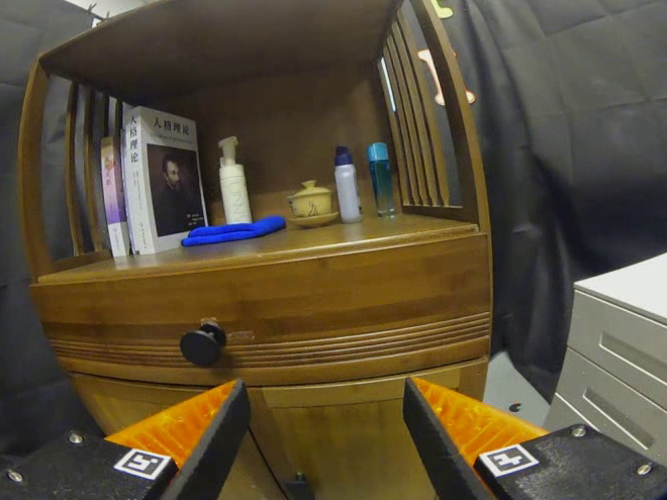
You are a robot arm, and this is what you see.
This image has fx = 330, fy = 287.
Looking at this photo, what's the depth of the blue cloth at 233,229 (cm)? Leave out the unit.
50.3

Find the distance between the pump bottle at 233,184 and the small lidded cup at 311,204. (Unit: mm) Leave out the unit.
150

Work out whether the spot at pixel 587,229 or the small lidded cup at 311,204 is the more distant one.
spot at pixel 587,229

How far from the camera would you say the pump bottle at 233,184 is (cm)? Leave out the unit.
55.2

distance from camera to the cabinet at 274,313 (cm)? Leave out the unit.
29.4

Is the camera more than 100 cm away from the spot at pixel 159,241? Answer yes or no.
no

